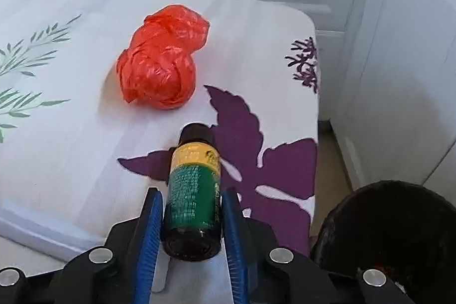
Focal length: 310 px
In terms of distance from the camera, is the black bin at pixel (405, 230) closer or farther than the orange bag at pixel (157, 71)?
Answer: farther
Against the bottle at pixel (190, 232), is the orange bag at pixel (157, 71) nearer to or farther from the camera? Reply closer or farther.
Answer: farther
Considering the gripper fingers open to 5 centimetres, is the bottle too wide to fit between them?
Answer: no
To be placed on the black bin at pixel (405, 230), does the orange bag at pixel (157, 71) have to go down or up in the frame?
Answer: down
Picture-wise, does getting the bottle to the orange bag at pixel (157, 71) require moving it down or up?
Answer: up
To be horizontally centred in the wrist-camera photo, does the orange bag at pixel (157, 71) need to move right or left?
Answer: right
